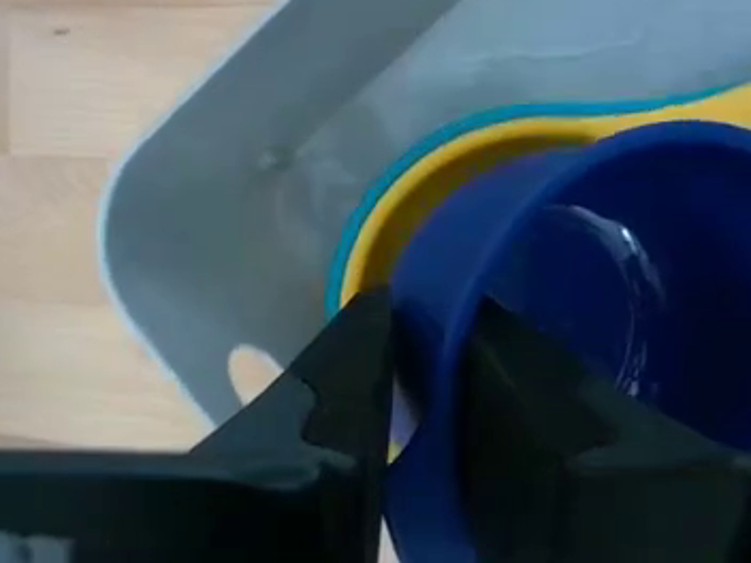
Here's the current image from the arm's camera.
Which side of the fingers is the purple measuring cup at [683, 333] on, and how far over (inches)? 2.4 in to the right
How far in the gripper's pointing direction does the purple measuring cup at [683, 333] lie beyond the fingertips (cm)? 3.1 cm
